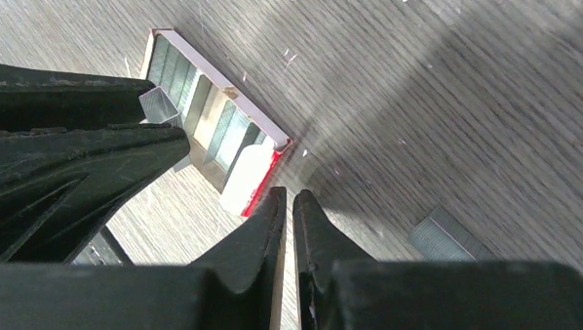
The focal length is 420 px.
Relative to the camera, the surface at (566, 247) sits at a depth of 10 centimetres.
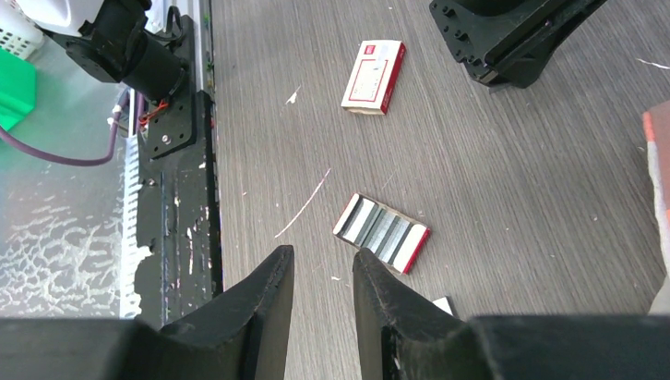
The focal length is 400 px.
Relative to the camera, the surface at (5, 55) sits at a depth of 65 centimetres.
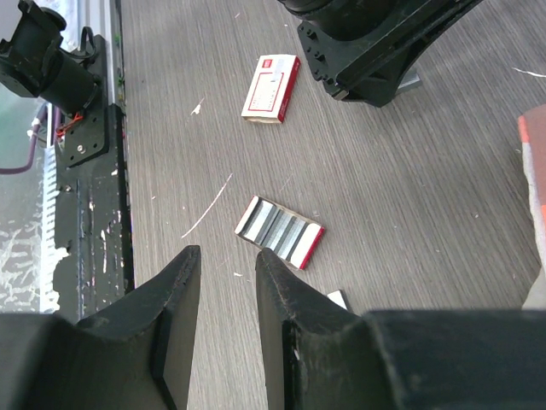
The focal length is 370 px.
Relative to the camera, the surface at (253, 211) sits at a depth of 33 centimetres.
